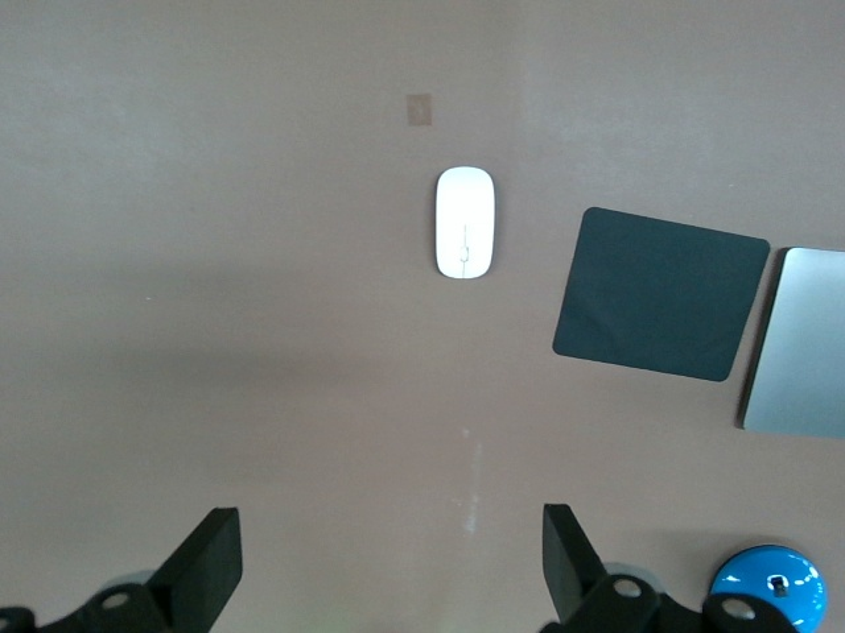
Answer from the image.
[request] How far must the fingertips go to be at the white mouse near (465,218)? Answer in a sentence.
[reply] The gap between the jaw tips and the white mouse near (465,218) is about 39.4 cm.
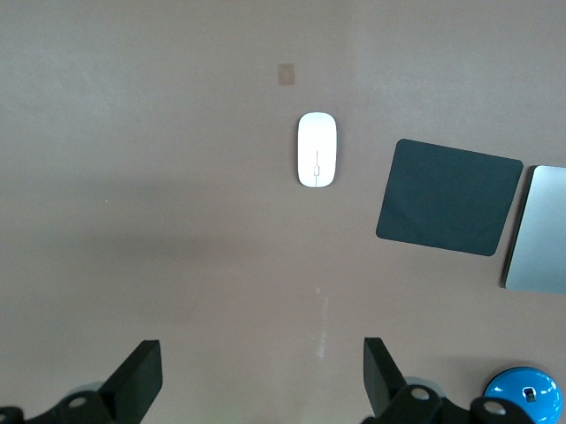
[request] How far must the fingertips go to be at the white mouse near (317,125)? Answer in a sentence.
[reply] The gap between the jaw tips and the white mouse near (317,125) is about 40.3 cm.
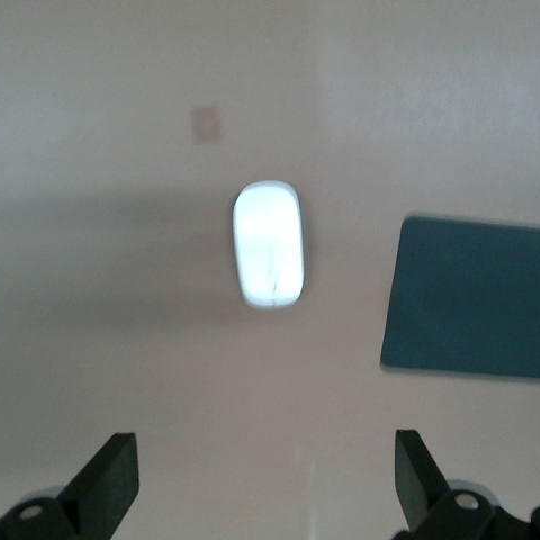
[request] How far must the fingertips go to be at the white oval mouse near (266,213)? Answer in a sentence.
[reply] The gap between the jaw tips and the white oval mouse near (266,213) is about 25.8 cm.
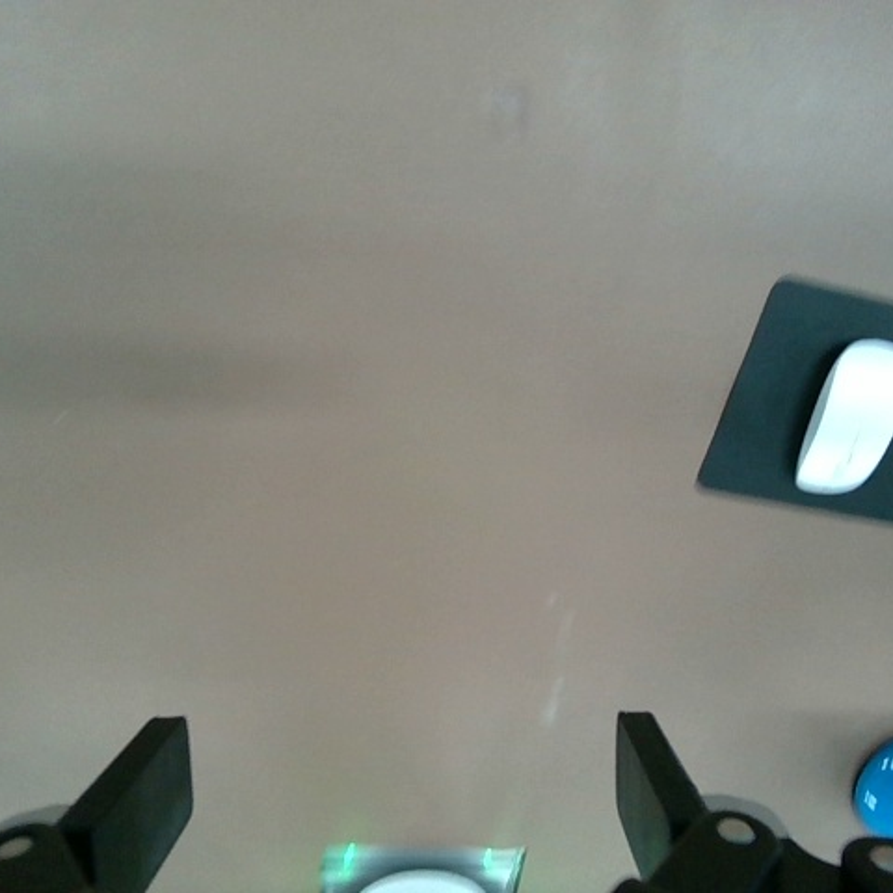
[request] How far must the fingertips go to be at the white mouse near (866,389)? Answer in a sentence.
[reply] The gap between the jaw tips and the white mouse near (866,389) is about 44.5 cm.
